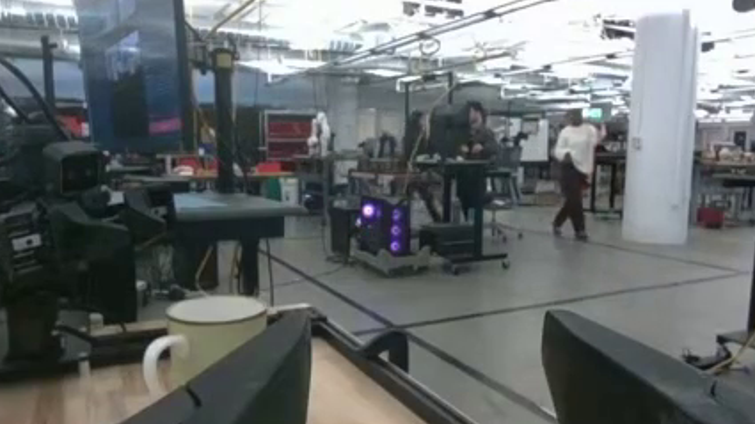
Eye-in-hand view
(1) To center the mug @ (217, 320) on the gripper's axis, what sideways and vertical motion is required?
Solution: left 14.9 centimeters and down 20.2 centimeters
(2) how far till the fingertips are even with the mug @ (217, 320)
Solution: roughly 36.3 centimeters
